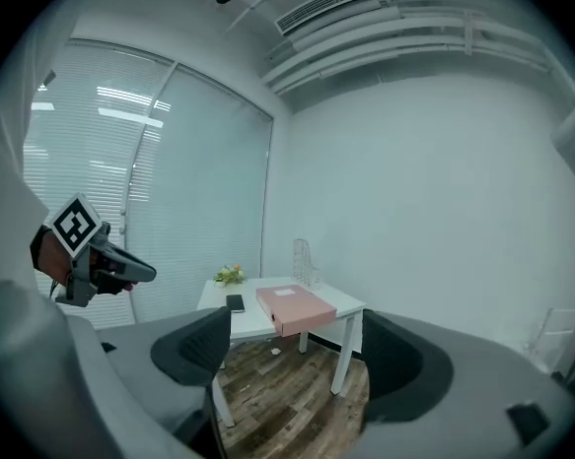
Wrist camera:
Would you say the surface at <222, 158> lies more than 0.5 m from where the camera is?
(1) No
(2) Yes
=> 2
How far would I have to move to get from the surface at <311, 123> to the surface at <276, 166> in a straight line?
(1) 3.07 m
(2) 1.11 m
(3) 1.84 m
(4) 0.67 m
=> 4
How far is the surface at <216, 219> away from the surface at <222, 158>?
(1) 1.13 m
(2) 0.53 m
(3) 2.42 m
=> 2
